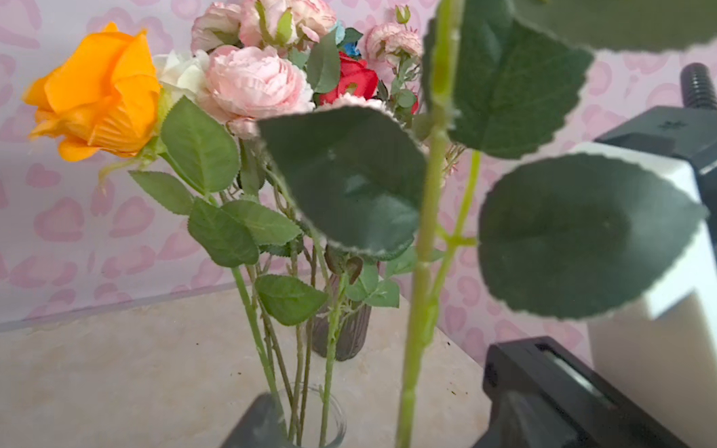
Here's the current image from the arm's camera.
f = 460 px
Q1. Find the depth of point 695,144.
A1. 93 mm

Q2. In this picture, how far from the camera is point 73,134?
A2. 232 mm

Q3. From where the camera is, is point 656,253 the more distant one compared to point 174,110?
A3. no

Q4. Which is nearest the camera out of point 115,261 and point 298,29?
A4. point 298,29

